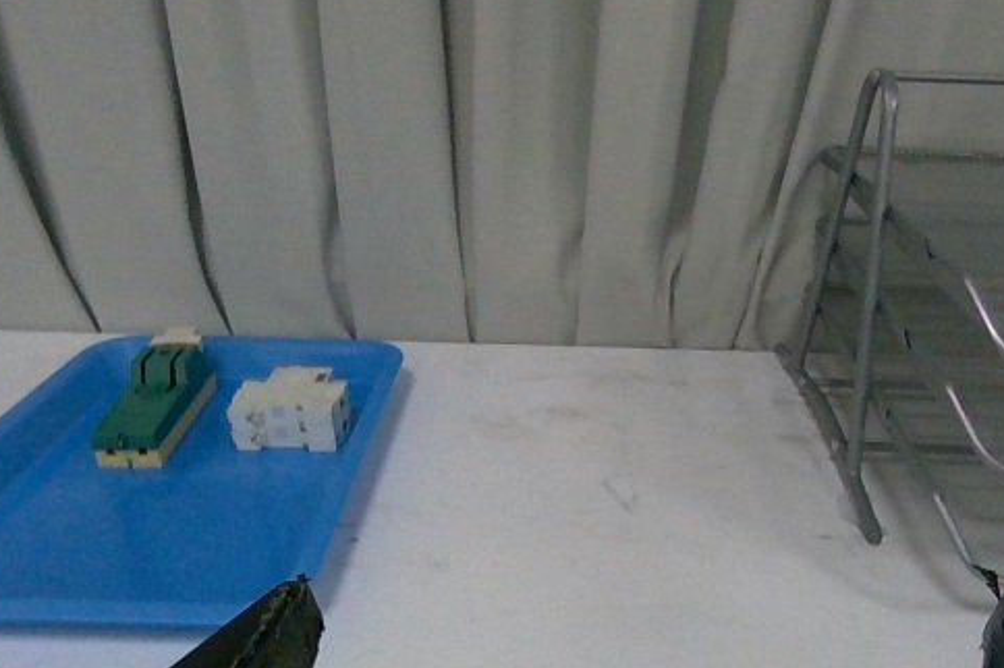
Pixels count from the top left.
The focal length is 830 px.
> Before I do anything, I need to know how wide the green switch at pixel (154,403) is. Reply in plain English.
Approximately 5.2 cm.
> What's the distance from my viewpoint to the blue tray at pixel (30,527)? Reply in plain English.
It's about 51.8 cm away.
